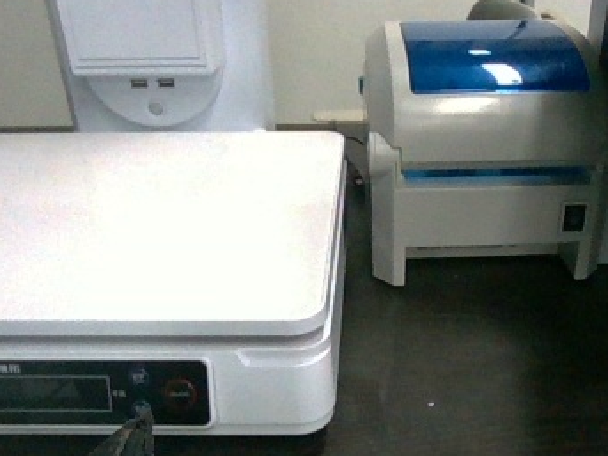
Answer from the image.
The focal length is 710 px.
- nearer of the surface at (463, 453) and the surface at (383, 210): The surface at (463, 453).
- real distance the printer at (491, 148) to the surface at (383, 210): 0.09m.
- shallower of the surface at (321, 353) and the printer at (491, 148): The surface at (321, 353).
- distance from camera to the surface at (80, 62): 0.64m.
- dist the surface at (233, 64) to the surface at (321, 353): 0.36m.
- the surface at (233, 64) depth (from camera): 0.66m.
